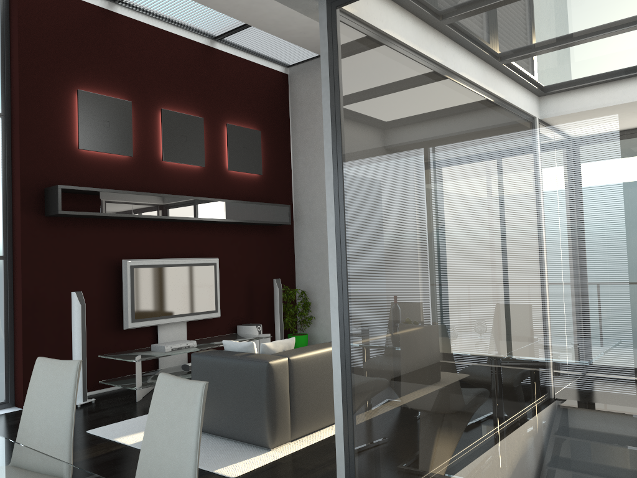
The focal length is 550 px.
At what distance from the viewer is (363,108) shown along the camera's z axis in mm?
2648

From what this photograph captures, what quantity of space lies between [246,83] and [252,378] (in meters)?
5.45

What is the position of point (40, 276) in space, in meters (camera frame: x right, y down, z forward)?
(-2.93, 0.40, 5.82)

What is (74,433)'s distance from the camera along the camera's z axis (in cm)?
470

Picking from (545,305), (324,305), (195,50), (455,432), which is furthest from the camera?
(324,305)

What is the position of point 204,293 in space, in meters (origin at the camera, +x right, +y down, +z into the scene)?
(-1.50, 0.72, 7.25)

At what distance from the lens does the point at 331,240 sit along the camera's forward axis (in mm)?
2755

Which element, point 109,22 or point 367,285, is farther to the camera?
point 109,22

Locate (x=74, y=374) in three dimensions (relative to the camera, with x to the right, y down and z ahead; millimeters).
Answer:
(-1109, 614, 2505)

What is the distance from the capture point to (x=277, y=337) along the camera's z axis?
26.1ft

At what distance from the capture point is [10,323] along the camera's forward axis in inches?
226

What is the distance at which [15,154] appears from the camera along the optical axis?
579cm

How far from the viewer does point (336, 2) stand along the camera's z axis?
2753mm

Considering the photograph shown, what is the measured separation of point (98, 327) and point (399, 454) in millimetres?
4754

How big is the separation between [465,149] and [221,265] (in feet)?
19.2

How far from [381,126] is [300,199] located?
636 cm

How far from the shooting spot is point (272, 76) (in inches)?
347

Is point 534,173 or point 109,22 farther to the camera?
point 109,22

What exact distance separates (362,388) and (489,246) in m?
0.92

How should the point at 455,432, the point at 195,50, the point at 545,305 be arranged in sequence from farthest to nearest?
the point at 195,50
the point at 455,432
the point at 545,305

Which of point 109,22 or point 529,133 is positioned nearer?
point 529,133

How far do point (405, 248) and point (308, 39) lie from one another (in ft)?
19.6

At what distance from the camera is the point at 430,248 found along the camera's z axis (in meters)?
2.42
